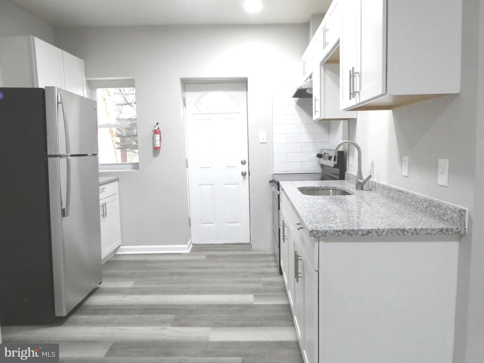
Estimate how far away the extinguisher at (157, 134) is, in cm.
375.5
